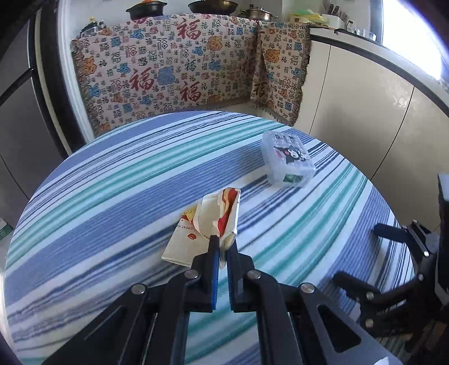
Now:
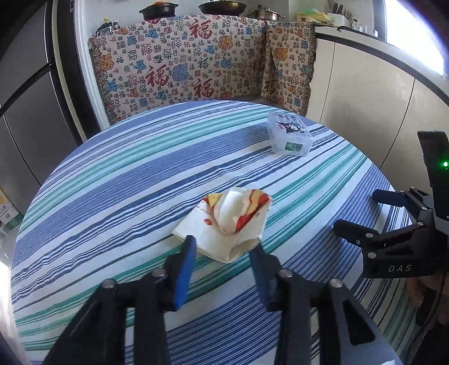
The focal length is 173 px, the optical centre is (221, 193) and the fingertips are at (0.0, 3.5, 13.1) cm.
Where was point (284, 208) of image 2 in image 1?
[282, 262]
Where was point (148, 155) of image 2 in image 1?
[129, 187]
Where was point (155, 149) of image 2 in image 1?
[136, 179]
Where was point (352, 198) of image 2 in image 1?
[353, 237]
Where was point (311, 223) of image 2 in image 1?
[311, 275]
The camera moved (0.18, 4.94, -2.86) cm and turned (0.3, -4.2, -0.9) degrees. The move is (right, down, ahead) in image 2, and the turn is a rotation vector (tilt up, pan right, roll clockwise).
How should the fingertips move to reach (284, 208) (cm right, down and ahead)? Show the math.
In image 1: (282, 262)
Lens distortion: too large to triangulate
Depth by eye: about 17.0 cm
Right of the camera: about 6.5 cm
Down from the camera: about 1.6 cm
Offset = (right, down, depth) - fingertips = (6.5, 1.6, 17.0) - (0.0, 3.5, 13.1) = (6.5, -1.9, 3.9) cm
If I closed now, would that point be between the fingertips? no
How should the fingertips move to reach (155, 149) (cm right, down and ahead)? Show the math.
In image 1: (136, 179)
Lens distortion: too large to triangulate
Depth by eye: about 24.4 cm
Right of the camera: about -10.1 cm
Down from the camera: about -6.7 cm
Offset = (right, down, depth) - fingertips = (-10.1, -6.7, 24.4) - (0.0, 3.5, 13.1) = (-10.1, -10.2, 11.3) cm
If I closed now, would that point be between the fingertips? no
